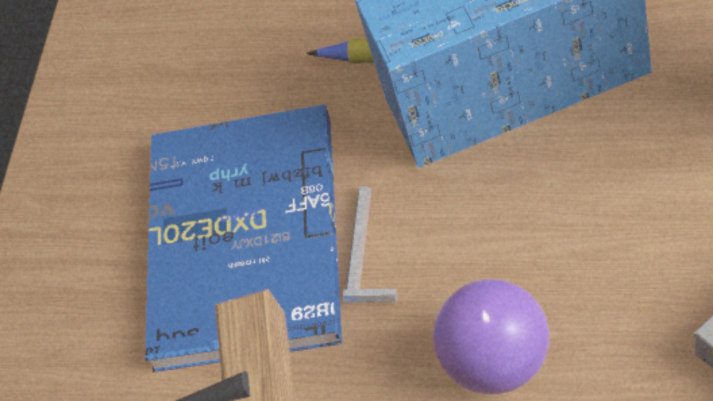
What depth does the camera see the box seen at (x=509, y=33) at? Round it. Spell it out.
thirty-nine inches
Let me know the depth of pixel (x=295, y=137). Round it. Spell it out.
forty-three inches
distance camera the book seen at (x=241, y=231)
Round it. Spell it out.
forty-one inches
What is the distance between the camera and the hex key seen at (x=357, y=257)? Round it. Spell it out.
forty inches
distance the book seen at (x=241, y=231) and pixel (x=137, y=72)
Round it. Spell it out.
seven inches
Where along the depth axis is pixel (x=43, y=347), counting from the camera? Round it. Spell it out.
forty-one inches
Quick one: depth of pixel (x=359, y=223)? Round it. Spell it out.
forty-one inches
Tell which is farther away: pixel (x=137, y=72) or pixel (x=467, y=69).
pixel (x=137, y=72)
